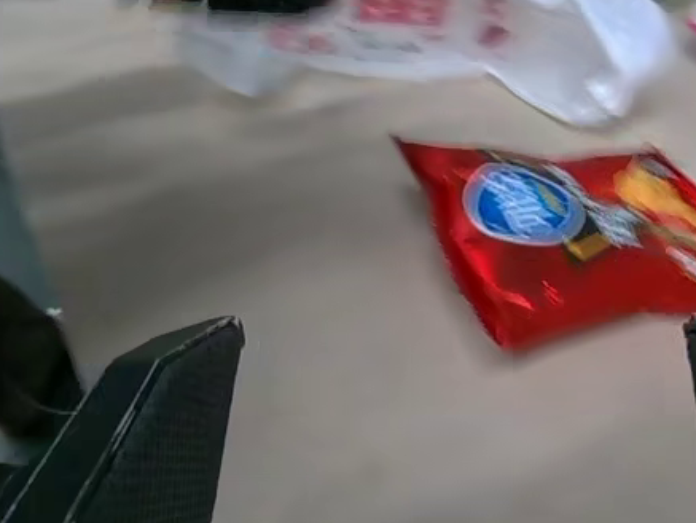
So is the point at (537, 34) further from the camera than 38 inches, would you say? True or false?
False
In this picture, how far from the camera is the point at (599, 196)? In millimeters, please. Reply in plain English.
The distance between the lens and the point at (599, 196) is 317 millimeters.
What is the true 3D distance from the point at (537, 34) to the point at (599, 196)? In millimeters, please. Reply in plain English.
Taking depth into account, the point at (537, 34) and the point at (599, 196) are 170 millimeters apart.
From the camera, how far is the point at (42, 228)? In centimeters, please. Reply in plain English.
The point at (42, 228) lies at roughly 35.7 centimeters from the camera.
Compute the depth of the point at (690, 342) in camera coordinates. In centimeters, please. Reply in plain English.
Relative to the camera, the point at (690, 342) sits at a depth of 9.6 centimeters.
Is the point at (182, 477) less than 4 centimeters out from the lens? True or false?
False
